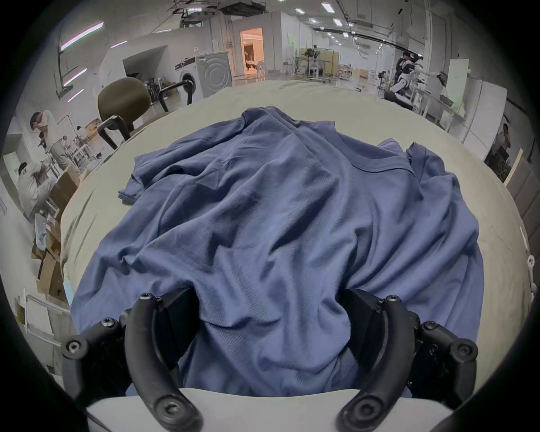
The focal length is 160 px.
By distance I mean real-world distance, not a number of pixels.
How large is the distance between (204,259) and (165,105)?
1.219m

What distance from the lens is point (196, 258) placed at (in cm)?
10.4

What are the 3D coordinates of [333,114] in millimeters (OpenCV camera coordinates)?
(146, -237, 301)

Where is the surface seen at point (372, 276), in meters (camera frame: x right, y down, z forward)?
(0.071, 0.042, 0.092)

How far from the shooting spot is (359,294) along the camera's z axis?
7.9 centimetres

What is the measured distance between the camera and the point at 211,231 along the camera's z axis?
4.37 inches

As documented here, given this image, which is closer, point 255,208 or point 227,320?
point 227,320

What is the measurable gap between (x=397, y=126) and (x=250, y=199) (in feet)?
1.531

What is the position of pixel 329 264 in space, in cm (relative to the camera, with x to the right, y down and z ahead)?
(3.9, 3.1, 9.6)

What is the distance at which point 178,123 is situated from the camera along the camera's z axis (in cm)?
31.5

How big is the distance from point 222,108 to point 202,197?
0.354 metres

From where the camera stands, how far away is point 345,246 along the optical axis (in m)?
0.098

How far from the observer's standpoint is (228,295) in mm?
90

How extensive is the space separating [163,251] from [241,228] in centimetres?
6.4

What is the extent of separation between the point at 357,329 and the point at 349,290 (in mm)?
26

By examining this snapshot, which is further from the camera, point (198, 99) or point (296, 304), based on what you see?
point (198, 99)

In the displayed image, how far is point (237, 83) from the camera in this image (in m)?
3.670

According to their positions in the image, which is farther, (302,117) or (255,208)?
(302,117)

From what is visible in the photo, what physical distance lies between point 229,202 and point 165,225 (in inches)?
2.37

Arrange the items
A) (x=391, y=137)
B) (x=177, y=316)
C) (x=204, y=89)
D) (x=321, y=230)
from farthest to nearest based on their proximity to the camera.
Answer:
(x=204, y=89)
(x=391, y=137)
(x=321, y=230)
(x=177, y=316)

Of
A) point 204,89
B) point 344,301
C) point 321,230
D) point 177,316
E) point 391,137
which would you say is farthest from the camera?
point 204,89

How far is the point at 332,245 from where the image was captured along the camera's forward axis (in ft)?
0.332

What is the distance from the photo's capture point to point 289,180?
0.135 meters
